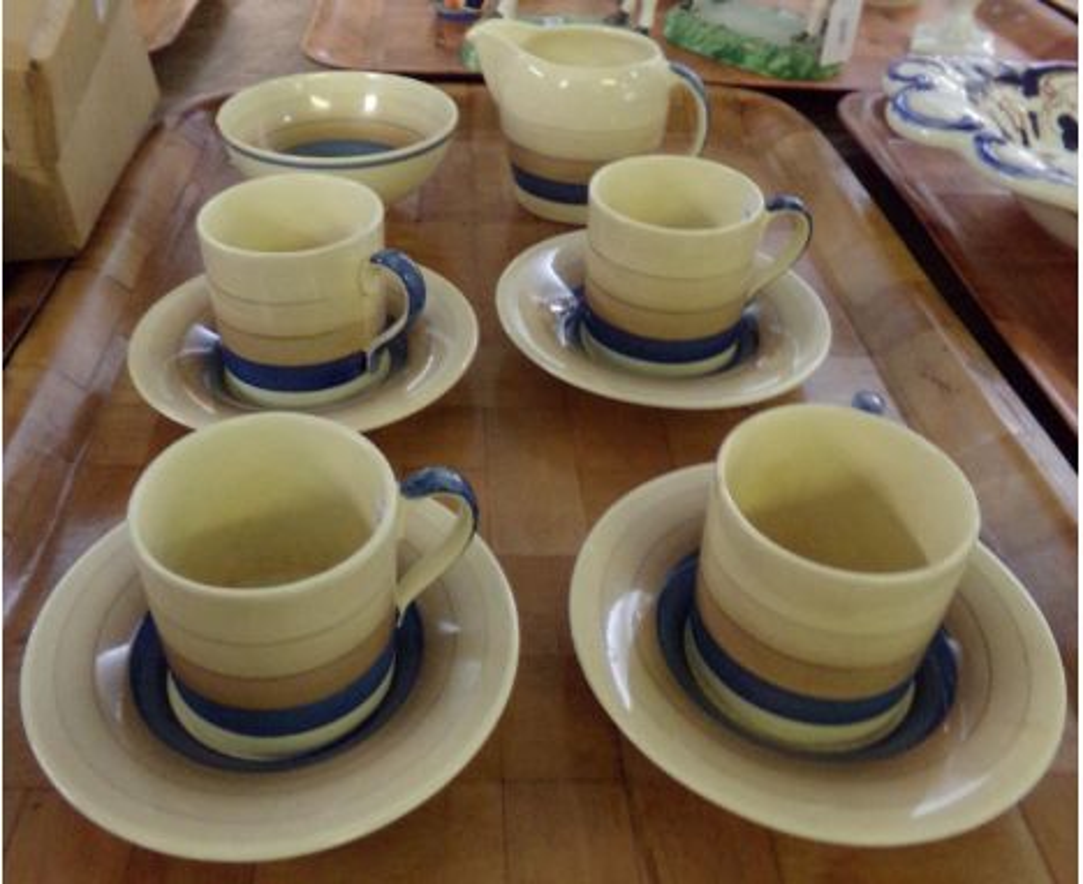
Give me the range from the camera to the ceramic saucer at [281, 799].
About 0.364 m.
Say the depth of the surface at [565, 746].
About 0.408 m.
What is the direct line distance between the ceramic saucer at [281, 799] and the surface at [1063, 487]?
About 0.253 m.
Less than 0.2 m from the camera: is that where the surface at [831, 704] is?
Nope.
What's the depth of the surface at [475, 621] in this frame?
About 0.409 m.
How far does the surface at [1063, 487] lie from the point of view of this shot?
About 0.481 m.
